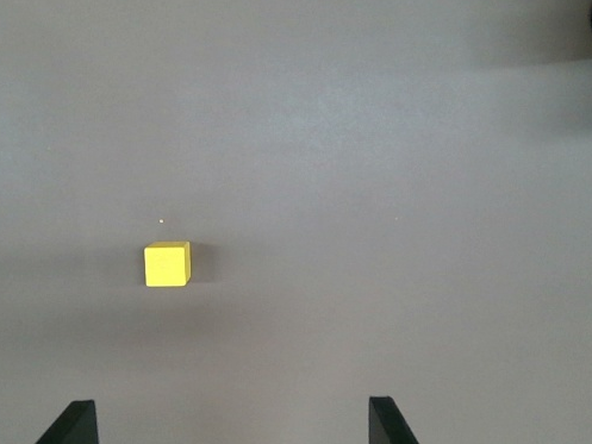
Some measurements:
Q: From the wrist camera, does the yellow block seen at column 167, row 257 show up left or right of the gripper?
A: left
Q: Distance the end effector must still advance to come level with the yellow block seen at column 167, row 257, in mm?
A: 398 millimetres
